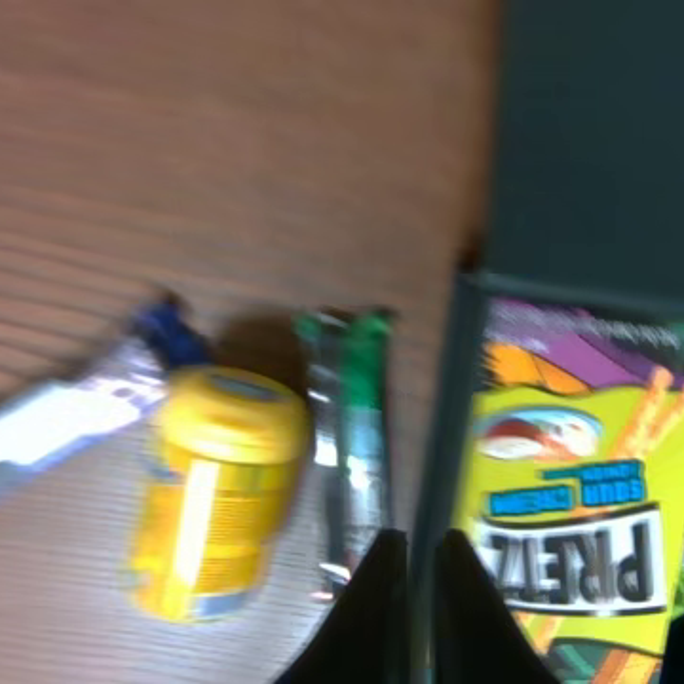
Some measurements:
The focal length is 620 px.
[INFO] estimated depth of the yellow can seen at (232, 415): 22.9 centimetres
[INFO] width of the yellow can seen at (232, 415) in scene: 5.3 centimetres
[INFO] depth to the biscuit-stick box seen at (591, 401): 20.4 centimetres
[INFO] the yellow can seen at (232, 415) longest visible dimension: 9.9 centimetres
